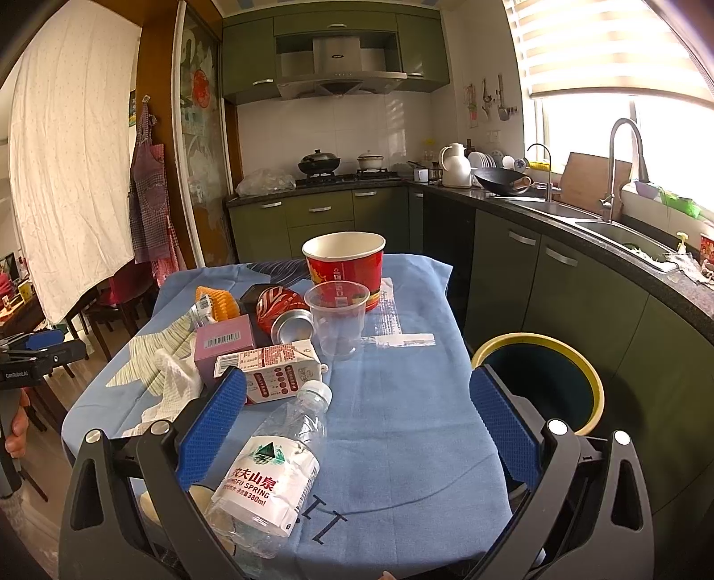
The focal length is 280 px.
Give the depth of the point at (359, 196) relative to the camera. 179.2 cm or so.
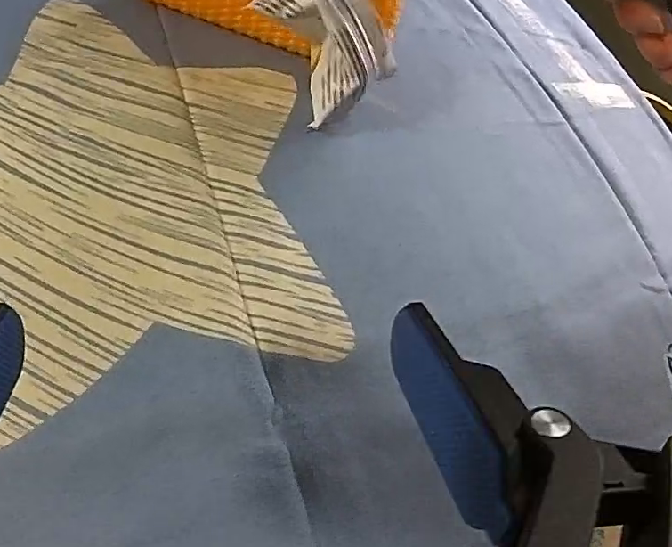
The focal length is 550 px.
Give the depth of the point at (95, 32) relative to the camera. 23.4 cm or so.
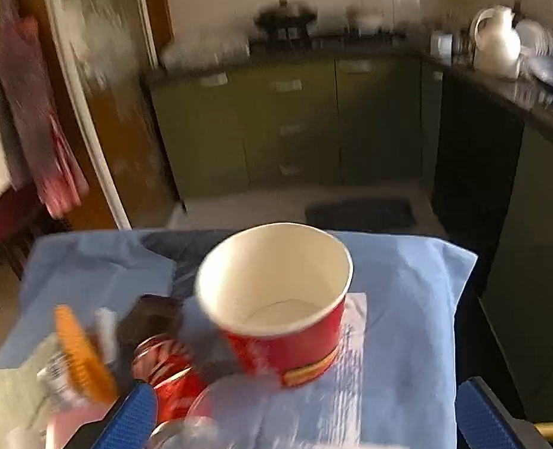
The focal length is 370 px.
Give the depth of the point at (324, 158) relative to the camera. 180.8 cm or so.
